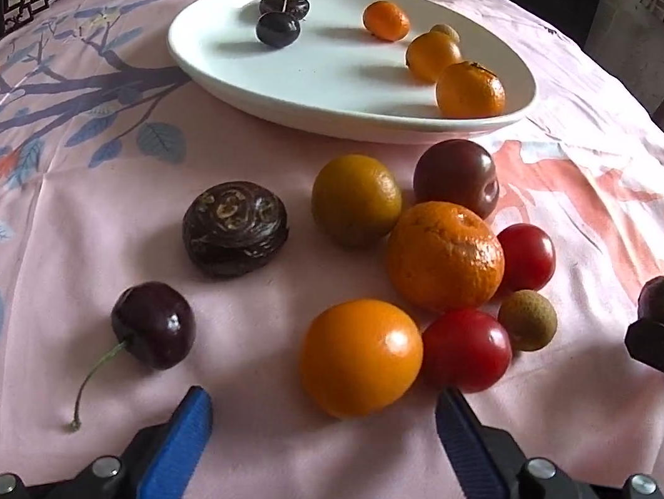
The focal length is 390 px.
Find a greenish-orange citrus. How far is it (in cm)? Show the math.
Pixel: (356, 200)
Opposite edges: (325, 234), (385, 166)
Apparent span = √((385 − 325)² + (234 − 166)²) = 91 px
Actual span ≈ 3.6 cm
Depth = focal length × actual span / apparent span = 390 × 3.6 / 91 = 15.4 cm
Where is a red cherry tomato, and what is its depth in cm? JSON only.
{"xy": [465, 350], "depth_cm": 11.7}
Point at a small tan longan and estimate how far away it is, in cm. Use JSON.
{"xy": [526, 320], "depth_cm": 13.0}
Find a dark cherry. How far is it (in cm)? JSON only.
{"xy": [152, 325], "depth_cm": 11.1}
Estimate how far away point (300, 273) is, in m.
0.150
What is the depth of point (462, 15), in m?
0.262
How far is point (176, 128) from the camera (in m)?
0.190
